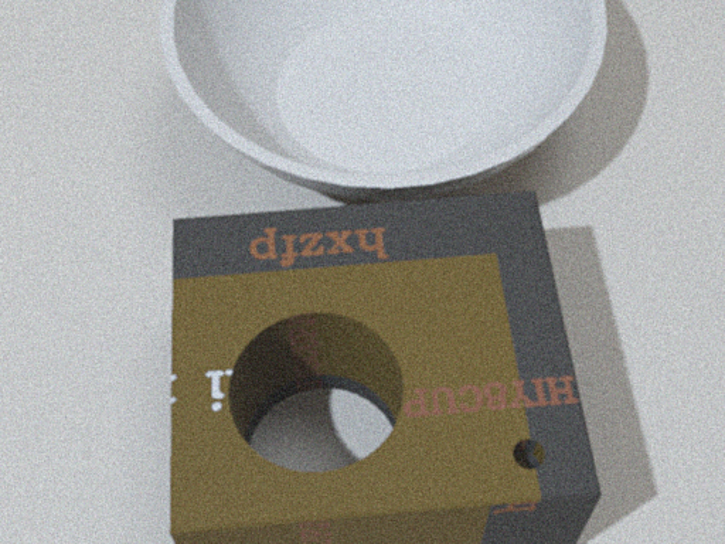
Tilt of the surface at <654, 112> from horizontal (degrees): 0
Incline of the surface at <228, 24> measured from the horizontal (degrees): 53
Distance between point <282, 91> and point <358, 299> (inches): 3.4
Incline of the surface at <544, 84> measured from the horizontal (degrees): 52
